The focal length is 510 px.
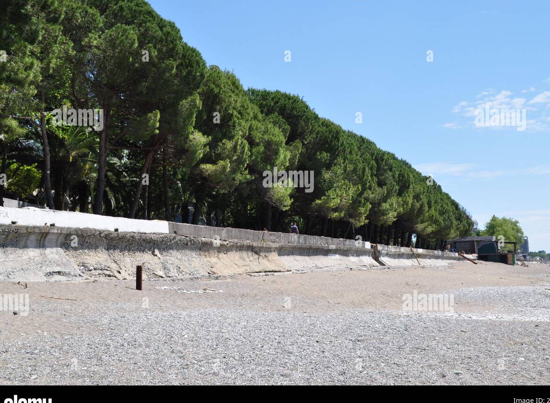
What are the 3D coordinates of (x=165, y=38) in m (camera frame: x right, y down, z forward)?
(-4.97, -7.38, 23.41)

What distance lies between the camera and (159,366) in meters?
6.16

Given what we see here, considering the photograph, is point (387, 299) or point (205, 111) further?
point (205, 111)

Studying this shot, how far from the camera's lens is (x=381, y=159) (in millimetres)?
67353

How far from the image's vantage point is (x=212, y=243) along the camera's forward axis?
21196mm

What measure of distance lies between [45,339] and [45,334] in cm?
34

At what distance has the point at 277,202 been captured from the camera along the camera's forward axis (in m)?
37.4

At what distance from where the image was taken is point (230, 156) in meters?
30.3

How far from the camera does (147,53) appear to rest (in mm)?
22237

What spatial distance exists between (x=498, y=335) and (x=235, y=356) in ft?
17.3

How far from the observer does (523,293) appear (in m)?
23.2

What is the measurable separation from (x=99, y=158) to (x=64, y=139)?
1083 cm

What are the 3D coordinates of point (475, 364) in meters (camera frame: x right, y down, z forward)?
(2.70, 2.20, 6.85)

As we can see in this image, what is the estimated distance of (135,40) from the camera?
2172cm

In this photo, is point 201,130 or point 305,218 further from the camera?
point 305,218

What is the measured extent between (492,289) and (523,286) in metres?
6.01

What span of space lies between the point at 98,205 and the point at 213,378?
19.2 m

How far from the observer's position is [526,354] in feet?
24.9

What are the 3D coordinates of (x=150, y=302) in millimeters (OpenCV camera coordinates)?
(-2862, 2319, 11895)

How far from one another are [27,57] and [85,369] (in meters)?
11.4
